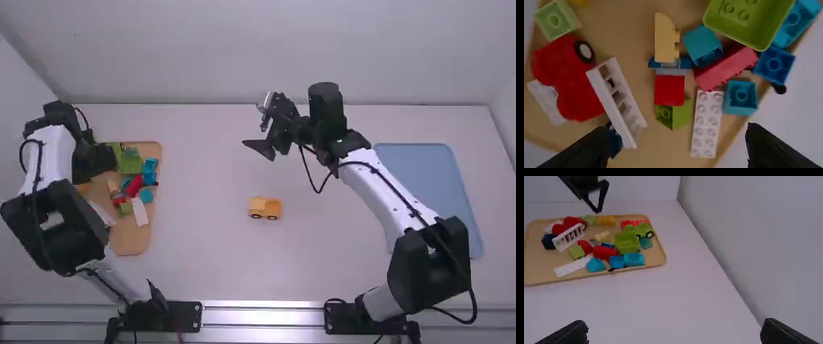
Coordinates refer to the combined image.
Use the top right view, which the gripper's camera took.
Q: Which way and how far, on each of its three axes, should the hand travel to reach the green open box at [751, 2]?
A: right: 2.7 inches; up: 1.8 inches; forward: 4.6 inches
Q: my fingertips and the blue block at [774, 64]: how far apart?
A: 5.8 inches
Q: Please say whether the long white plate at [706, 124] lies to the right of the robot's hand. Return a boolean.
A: true
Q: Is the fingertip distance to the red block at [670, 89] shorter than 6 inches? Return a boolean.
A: true
